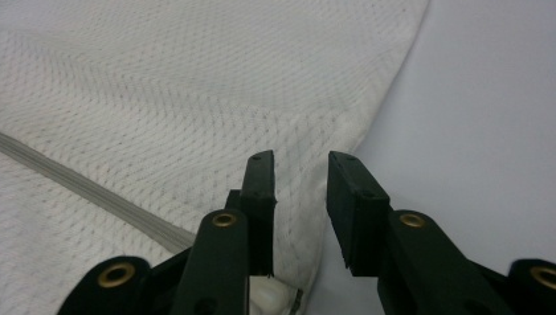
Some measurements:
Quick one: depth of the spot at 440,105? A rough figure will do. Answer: Looks like 17 cm.
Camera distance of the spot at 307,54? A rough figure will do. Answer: I'd estimate 20 cm.
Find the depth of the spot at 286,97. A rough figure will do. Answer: 18 cm or so.
